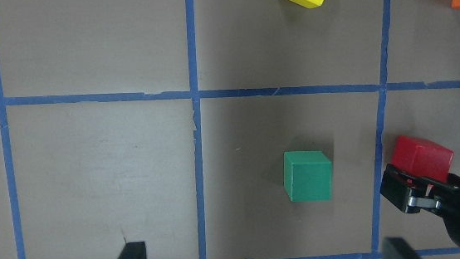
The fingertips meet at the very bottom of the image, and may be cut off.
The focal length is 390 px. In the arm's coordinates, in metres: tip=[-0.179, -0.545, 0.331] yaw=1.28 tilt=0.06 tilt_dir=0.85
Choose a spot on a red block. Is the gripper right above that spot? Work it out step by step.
Red block: pixel (420, 158)
Spot straight below the gripper: (227, 119)
Offset right in the picture: about 0.229 m
Offset up in the picture: about -0.047 m
Picture right, in the arm's axes = (cos(yaw), sin(yaw)) = (cos(1.28), sin(1.28)) = (0.287, 0.958)
Picture up, in the arm's axes = (-sin(yaw), cos(yaw)) = (-0.958, 0.287)
Move = offset right * picture right + offset up * picture up = 0.229 * (0.287, 0.958) + (-0.047) * (-0.958, 0.287) = (0.111, 0.206) m
Target = tip + move = (-0.179, -0.545) + (0.111, 0.206) = (-0.068, -0.339) m
Distance to move = sqrt(0.111^2 + 0.206^2) = 0.234 m
Lined up (within 0.02 m)? 0.234 >= 0.02, so no
